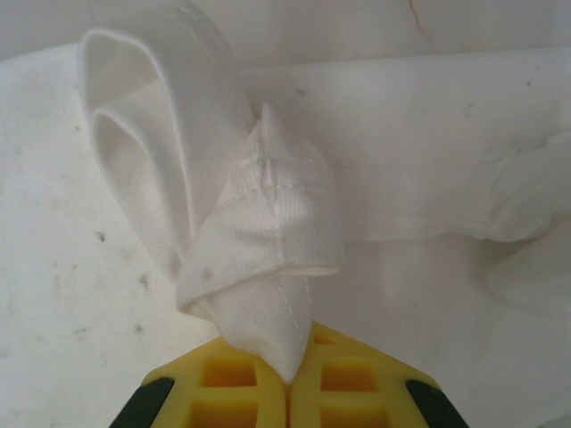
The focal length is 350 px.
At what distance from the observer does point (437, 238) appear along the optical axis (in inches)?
6.16

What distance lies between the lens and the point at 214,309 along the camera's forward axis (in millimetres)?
70

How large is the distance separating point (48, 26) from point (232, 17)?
61 millimetres

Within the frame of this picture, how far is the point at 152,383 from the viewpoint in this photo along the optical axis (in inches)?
2.44

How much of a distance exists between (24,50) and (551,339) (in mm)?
263

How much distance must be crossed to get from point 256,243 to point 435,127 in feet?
0.376

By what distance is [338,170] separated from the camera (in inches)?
5.43

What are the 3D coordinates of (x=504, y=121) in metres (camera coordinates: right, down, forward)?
(0.100, -0.042, 0.157)

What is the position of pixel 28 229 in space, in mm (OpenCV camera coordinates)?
(-86, 5, 117)

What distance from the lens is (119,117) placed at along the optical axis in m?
0.080

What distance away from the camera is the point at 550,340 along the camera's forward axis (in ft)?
0.595

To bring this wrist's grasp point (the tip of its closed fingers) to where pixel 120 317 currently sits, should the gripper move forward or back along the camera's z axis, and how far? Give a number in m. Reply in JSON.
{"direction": "forward", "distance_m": 0.033}

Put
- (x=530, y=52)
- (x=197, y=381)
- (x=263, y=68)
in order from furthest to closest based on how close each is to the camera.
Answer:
(x=530, y=52) > (x=263, y=68) > (x=197, y=381)

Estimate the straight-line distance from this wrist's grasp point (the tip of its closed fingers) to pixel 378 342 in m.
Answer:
0.080

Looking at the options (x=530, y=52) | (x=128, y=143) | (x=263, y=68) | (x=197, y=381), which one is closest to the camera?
(x=197, y=381)

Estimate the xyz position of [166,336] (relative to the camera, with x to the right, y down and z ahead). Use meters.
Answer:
(-0.044, 0.046, 0.131)

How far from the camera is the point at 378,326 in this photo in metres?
0.157

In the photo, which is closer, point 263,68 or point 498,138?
point 263,68

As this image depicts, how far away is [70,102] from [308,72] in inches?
3.23

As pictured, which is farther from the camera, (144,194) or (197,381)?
(144,194)

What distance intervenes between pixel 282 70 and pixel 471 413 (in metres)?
0.187

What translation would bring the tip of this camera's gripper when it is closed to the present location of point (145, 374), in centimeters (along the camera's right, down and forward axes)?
(-5.3, 2.7, 3.7)

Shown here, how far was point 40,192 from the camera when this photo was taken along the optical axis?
0.116 meters

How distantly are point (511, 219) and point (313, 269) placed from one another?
0.364 feet

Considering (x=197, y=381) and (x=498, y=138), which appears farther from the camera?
(x=498, y=138)

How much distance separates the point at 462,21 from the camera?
0.146m

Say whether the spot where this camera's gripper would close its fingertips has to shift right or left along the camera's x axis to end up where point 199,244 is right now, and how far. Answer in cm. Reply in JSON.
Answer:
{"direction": "left", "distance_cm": 1.9}
